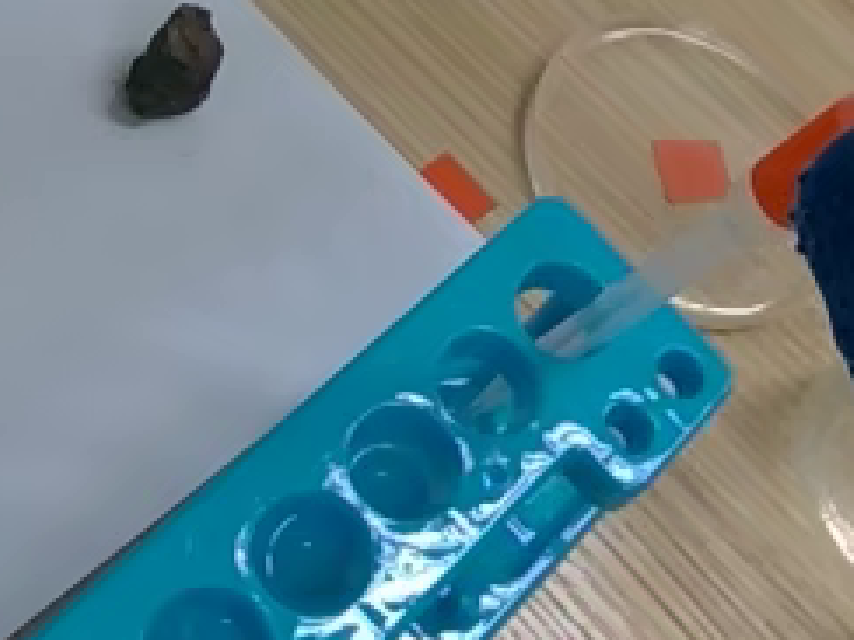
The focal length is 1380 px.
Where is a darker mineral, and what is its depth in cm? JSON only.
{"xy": [176, 68], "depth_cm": 32.4}
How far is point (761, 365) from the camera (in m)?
0.346
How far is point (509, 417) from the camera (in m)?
0.293
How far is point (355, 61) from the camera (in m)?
0.360
